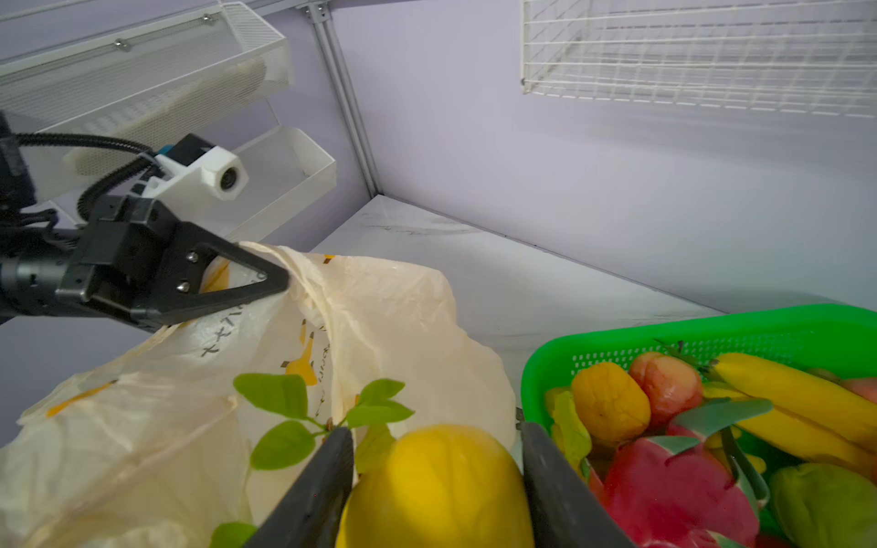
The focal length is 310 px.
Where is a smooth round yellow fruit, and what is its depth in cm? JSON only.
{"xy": [443, 495], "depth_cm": 6.9}
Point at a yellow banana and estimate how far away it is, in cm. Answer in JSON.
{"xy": [787, 430], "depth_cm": 28.1}
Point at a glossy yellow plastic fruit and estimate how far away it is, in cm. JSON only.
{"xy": [613, 408], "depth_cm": 27.0}
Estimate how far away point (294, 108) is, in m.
0.601
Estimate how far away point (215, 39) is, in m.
0.456
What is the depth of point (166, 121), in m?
0.362
